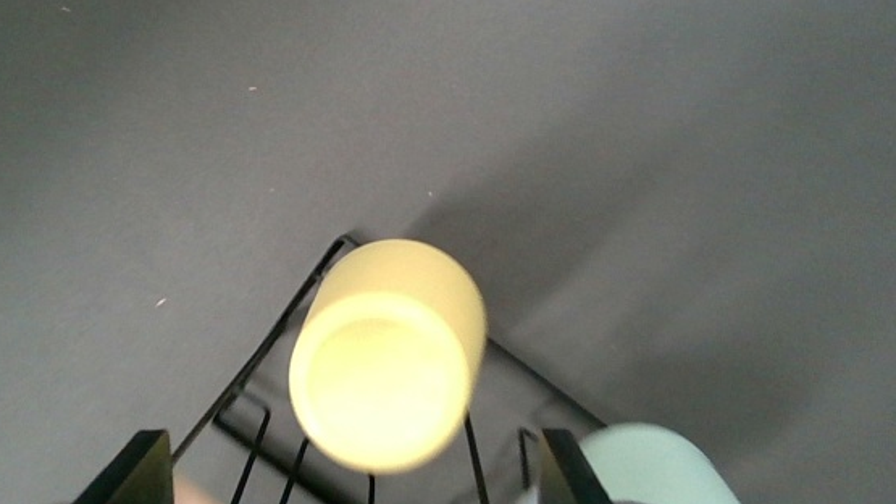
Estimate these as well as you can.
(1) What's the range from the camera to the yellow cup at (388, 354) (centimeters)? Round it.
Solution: 19 cm
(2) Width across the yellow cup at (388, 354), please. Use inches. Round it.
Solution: 2 in
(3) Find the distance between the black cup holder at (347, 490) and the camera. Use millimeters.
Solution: 360 mm
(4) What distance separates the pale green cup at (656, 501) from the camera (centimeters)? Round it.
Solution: 23 cm
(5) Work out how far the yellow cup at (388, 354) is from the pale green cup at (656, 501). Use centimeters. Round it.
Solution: 12 cm
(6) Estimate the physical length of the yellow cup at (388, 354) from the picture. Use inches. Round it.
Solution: 3 in
